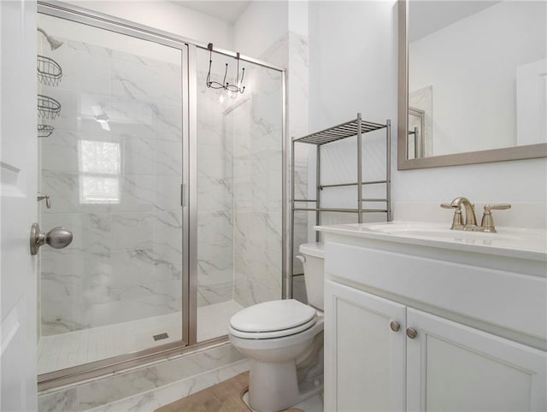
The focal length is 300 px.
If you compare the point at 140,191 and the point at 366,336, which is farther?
the point at 140,191

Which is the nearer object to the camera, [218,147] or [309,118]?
[309,118]

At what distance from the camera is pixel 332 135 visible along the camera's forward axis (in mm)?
1770

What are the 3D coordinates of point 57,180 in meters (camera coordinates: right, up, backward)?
(-1.37, 0.16, -1.87)

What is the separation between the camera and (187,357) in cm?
168

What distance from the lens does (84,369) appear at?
1491 millimetres

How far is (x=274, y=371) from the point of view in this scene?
1.40m

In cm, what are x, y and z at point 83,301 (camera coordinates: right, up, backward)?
(-127, -64, -197)

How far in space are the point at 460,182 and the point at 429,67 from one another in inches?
21.7

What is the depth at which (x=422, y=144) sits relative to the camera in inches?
54.2

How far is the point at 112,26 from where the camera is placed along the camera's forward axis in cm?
157

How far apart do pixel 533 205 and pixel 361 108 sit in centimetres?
95

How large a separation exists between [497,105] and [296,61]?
4.25 ft

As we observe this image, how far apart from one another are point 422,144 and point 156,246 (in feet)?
5.98

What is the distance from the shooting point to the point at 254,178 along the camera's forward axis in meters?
2.38

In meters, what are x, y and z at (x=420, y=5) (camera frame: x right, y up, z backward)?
(0.69, 0.94, -1.39)

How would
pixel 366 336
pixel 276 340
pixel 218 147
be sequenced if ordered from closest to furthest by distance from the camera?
pixel 366 336
pixel 276 340
pixel 218 147

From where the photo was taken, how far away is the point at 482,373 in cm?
70

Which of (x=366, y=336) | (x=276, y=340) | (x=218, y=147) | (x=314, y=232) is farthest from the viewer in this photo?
(x=218, y=147)

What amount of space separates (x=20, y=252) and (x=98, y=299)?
181cm

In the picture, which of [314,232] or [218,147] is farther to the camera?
[218,147]

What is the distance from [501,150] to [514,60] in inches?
13.3

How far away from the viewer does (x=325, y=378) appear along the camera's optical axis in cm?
117
